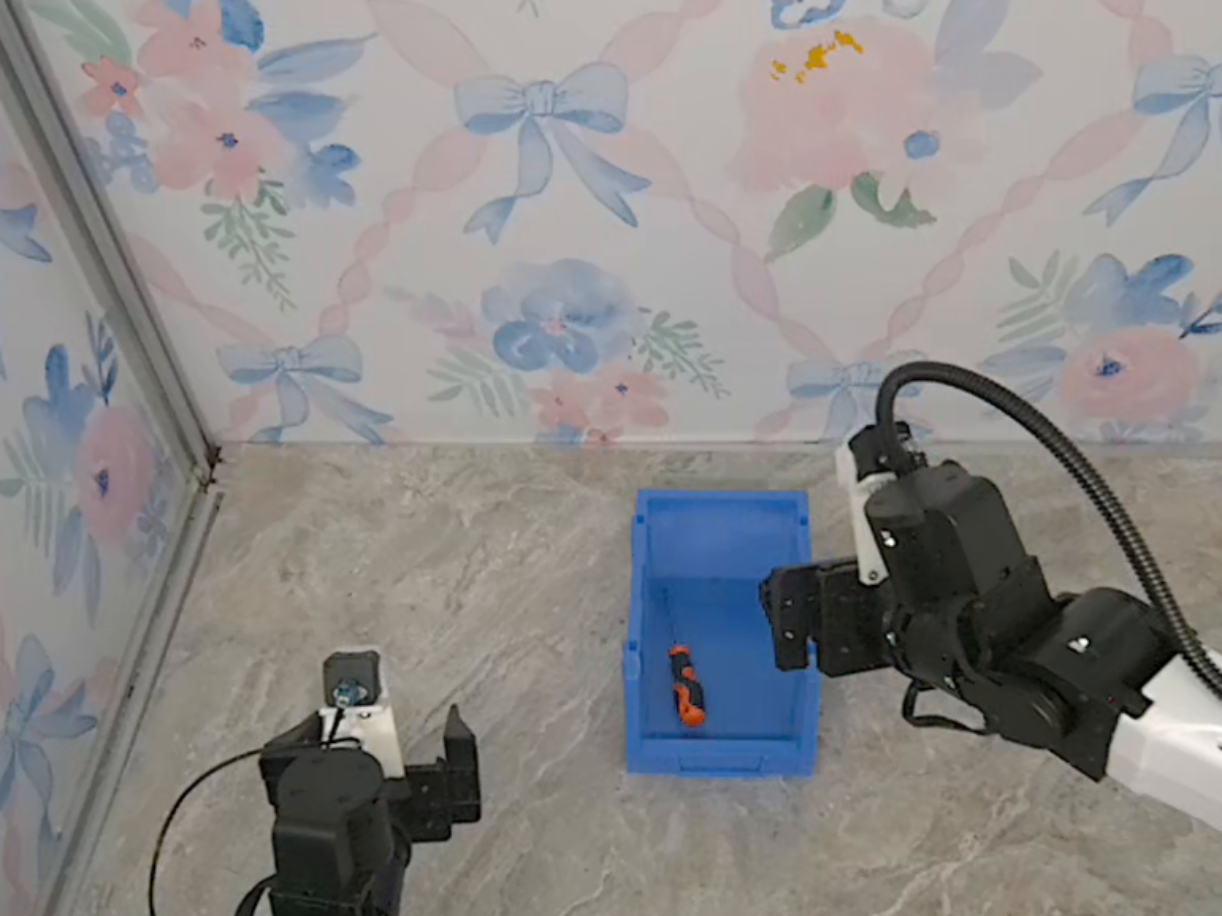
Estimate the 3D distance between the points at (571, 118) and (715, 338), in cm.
26.0
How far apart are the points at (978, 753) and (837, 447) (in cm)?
38.5
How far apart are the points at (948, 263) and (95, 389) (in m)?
0.789
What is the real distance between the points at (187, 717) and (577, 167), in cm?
58.4
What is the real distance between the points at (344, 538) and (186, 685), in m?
0.202
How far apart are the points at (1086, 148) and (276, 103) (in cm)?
67.6
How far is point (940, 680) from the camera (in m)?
0.626
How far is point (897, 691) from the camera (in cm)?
104.7
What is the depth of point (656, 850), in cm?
95.1
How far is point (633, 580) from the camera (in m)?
0.985
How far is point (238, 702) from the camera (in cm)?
104.0
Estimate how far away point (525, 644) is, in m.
1.080
